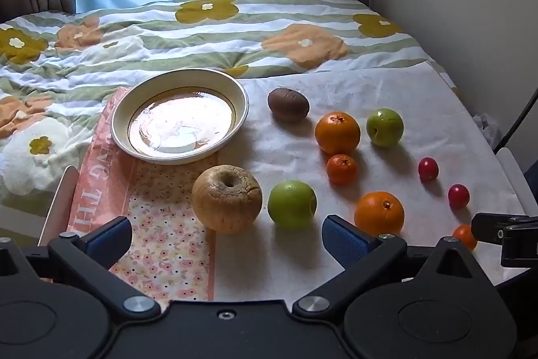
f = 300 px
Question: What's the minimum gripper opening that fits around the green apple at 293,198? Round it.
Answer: 5 cm

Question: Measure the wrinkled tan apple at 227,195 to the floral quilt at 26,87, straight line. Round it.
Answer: 100 cm

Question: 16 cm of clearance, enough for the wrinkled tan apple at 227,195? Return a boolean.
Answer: True

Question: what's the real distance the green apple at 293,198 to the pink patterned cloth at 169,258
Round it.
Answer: 14 cm

